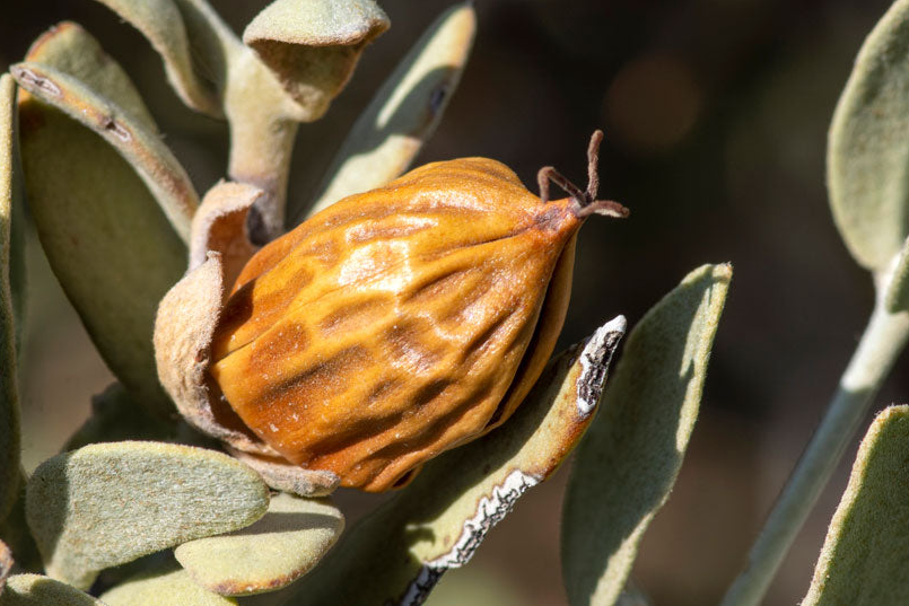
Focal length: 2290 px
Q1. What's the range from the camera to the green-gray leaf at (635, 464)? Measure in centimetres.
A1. I'd estimate 11.1cm.

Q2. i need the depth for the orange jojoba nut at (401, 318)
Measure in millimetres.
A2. About 104mm from the camera.

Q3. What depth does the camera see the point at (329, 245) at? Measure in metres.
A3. Its depth is about 0.106m.

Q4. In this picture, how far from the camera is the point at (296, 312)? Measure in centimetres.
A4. That's 10.6cm.

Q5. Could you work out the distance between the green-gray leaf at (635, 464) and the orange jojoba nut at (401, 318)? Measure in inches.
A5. It's about 0.6in.

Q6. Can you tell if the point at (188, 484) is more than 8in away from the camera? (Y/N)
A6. N

